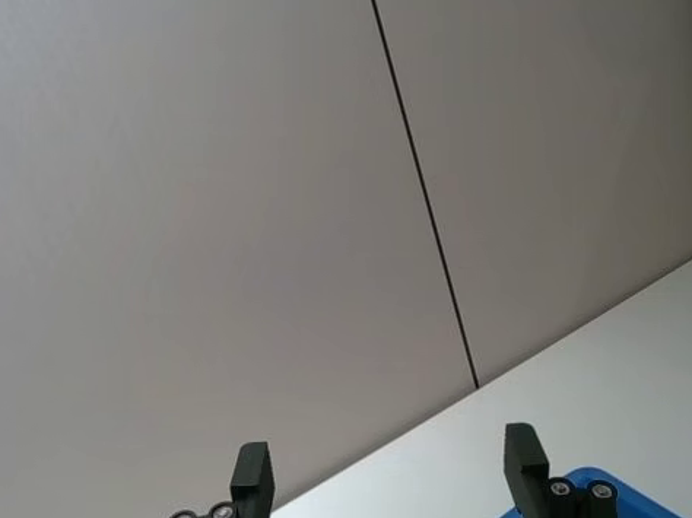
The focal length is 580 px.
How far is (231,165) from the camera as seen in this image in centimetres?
46.1

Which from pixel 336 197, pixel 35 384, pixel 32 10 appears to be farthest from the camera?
pixel 336 197

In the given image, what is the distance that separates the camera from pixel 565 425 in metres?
0.501

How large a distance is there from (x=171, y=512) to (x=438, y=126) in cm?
41.0

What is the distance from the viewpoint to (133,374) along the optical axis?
17.70 inches

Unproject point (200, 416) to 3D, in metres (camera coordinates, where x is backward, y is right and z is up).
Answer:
(-0.477, -0.119, -0.130)

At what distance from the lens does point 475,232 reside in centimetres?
57.1

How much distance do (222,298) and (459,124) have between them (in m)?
0.273

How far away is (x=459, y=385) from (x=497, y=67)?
321 millimetres

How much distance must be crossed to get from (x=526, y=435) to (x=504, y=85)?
46.6 centimetres

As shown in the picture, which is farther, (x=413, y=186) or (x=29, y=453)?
(x=413, y=186)

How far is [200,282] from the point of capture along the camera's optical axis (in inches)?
18.23

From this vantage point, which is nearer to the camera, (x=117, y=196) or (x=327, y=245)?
(x=117, y=196)

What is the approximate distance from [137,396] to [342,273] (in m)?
0.195

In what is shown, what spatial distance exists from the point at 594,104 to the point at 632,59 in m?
0.075

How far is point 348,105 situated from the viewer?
1.630ft

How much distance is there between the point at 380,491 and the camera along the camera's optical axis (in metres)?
0.495

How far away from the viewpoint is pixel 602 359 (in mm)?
575

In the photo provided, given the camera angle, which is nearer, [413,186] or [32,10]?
[32,10]

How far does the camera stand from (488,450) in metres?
0.502

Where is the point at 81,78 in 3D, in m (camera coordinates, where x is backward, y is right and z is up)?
(-0.410, -0.186, 0.127)

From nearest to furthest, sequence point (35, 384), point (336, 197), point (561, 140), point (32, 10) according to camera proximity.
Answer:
point (32, 10) → point (35, 384) → point (336, 197) → point (561, 140)

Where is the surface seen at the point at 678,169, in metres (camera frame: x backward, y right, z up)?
(-0.682, 0.405, 0.109)
